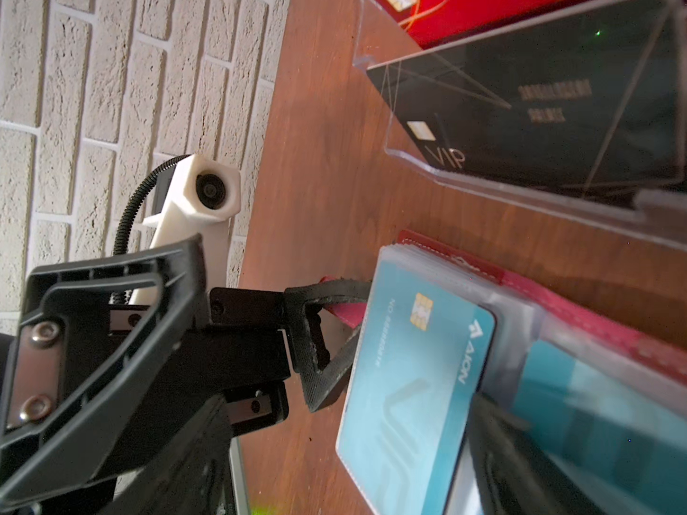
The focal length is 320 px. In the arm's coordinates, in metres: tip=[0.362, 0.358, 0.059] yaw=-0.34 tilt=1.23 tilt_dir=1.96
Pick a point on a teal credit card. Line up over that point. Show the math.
Teal credit card: at (427, 330)
Where the gripper would land: (427, 402)
Offset right in the picture ≈ 0.003 m
Offset up in the picture ≈ 0.022 m
Picture right, in the arm's axes = (cos(yaw), sin(yaw)) = (cos(-0.34), sin(-0.34)) = (0.943, -0.333)
Picture up, in the arm's axes = (-sin(yaw), cos(yaw)) = (0.333, 0.943)
Move = offset right · picture right + offset up · picture up = 0.003 · (0.943, -0.333) + 0.022 · (0.333, 0.943) = (0.010, 0.020) m
Goal = tip + move = (0.362, 0.358) + (0.010, 0.020) = (0.372, 0.378) m
Distance to move = √(0.010² + 0.020²) = 0.022 m
Lined up to begin with (within 0.02 m)? 0.022 ≥ 0.02, so no
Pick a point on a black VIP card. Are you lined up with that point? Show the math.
Black VIP card: at (547, 103)
Where the gripper would land: (427, 402)
Offset right in the picture ≈ 0.063 m
Offset up in the picture ≈ 0.064 m
Picture right, in the arm's axes = (cos(yaw), sin(yaw)) = (cos(-0.34), sin(-0.34)) = (0.943, -0.333)
Picture up, in the arm's axes = (-sin(yaw), cos(yaw)) = (0.333, 0.943)
Move = offset right · picture right + offset up · picture up = 0.063 · (0.943, -0.333) + 0.064 · (0.333, 0.943) = (0.081, 0.039) m
Goal = tip + move = (0.362, 0.358) + (0.081, 0.039) = (0.443, 0.397) m
Distance to move = √(0.081² + 0.039²) = 0.090 m
Lined up (within 0.02 m)? 0.090 ≥ 0.02, so no
